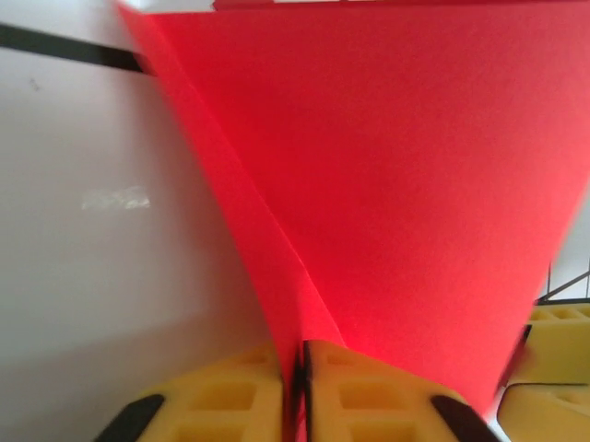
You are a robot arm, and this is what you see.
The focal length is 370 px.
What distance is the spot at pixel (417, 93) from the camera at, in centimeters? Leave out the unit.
9.3

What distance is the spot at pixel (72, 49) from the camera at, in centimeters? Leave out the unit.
6.6

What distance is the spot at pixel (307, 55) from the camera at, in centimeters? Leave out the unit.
8.2

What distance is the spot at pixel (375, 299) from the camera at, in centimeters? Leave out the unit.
11.1

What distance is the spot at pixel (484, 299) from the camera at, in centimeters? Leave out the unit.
12.3

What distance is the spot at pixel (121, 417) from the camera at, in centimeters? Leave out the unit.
5.8

